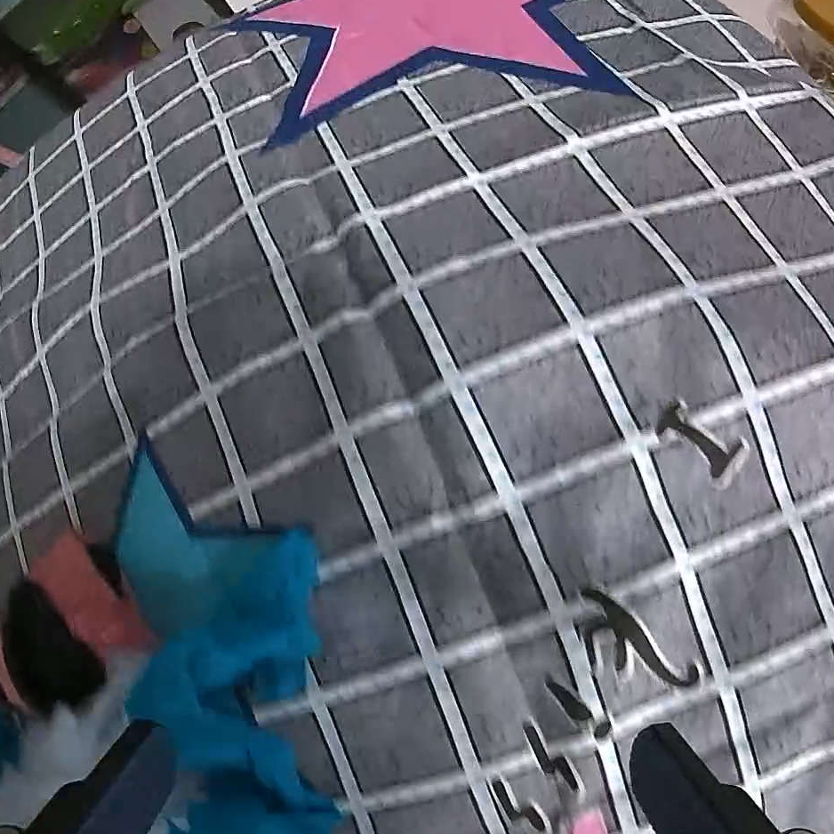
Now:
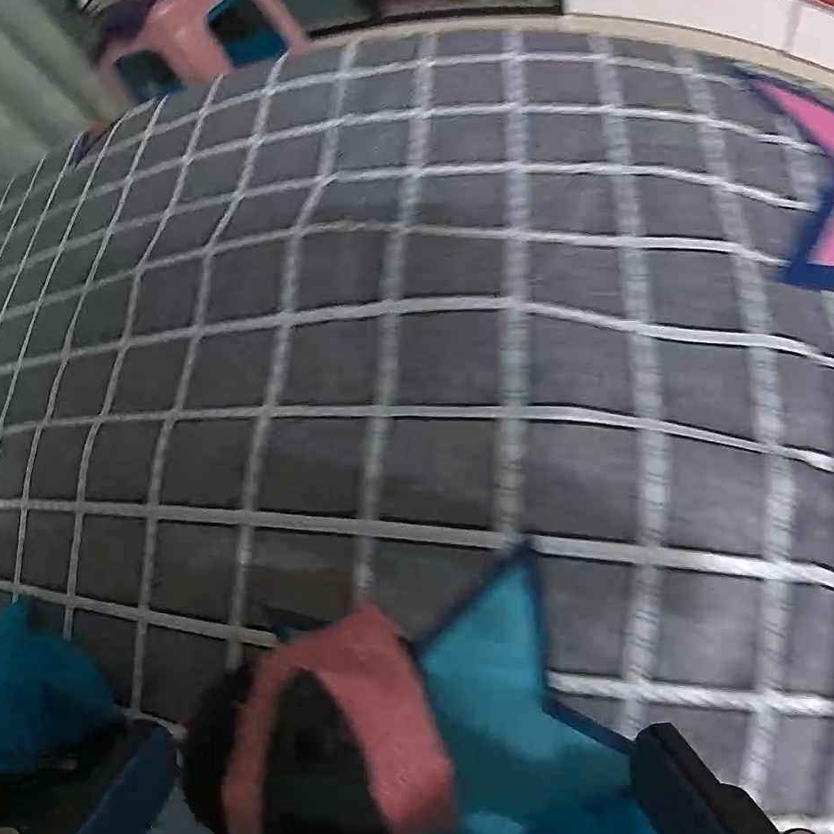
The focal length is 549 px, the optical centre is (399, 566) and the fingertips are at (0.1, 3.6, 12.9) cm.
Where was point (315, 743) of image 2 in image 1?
[31, 633]
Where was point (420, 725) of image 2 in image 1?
[103, 591]
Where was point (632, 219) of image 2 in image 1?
[159, 194]
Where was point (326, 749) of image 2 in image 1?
[40, 635]
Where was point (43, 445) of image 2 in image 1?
out of view
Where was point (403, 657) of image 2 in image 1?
[88, 555]
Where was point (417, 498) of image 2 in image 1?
[83, 449]
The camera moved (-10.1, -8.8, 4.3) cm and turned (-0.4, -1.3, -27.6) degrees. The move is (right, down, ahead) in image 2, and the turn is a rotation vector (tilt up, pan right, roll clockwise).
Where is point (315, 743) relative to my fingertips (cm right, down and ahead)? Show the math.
Match in image 1: (31, 633)
Lens distortion: too large to triangulate
Estimated depth ≈ 12.2 cm
Right of the camera ≈ -2.0 cm
Down from the camera ≈ 4.1 cm
From the fingertips = (right, down, depth) - fingertips = (-2.0, 4.1, 12.2) - (0.1, 3.6, 12.9) = (-2.1, 0.5, -0.7) cm
Between the fingers? maybe
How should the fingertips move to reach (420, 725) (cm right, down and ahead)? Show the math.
Match in image 1: (103, 591)
Lens distortion: too large to triangulate
Estimated depth ≈ 13.4 cm
Right of the camera = (x - centre x) · depth / focal length = (420 - 399) · 13.4 / 549 = 0.5 cm
Down from the camera = (y - centre y) · depth / focal length = (725 - 566) · 13.4 / 549 = 3.9 cm
From the fingertips = (right, down, depth) - fingertips = (0.5, 3.9, 13.4) - (0.1, 3.6, 12.9) = (0.4, 0.3, 0.5) cm
Between the fingers? yes
